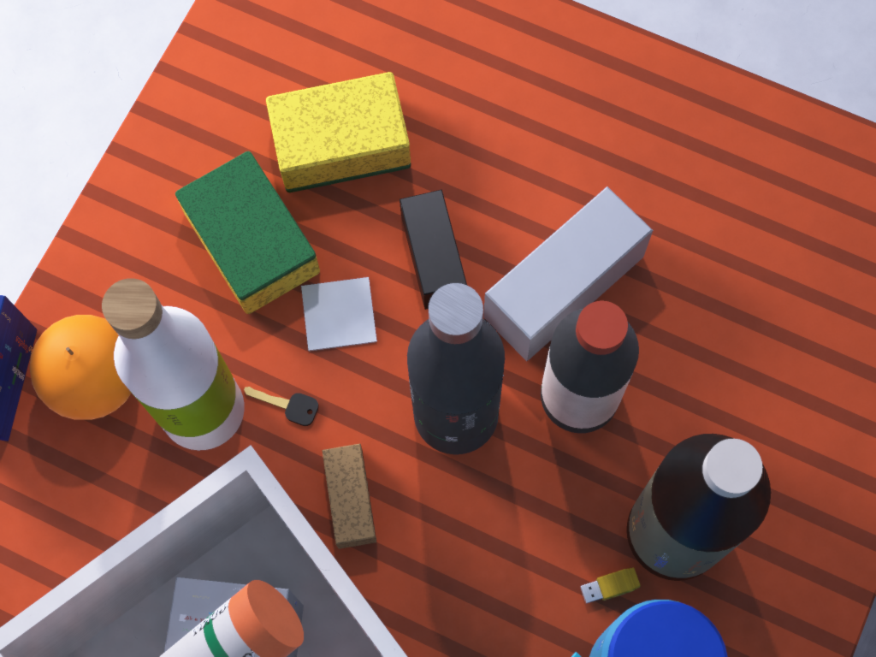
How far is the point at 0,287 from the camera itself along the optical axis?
174.9cm

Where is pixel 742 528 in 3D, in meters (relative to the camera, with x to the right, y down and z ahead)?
(0.173, 0.114, 0.797)

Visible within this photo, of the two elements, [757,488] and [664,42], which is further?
[664,42]

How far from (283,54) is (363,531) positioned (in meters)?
0.379

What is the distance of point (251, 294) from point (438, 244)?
0.136 m

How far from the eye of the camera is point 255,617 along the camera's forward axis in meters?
0.780

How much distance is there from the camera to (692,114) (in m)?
1.054

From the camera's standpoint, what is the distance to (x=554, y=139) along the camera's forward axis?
1.049 metres

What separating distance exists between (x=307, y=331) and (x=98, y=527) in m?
0.199

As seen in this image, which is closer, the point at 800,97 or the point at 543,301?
the point at 543,301

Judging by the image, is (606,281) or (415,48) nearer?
(606,281)

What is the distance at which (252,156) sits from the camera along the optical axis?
1.007m

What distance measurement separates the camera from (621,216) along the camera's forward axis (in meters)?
0.970

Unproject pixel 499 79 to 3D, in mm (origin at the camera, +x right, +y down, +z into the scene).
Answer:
(47, -190, 1065)

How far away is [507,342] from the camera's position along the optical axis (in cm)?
100.1

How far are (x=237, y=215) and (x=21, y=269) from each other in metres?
0.853

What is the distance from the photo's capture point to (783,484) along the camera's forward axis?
3.171 feet
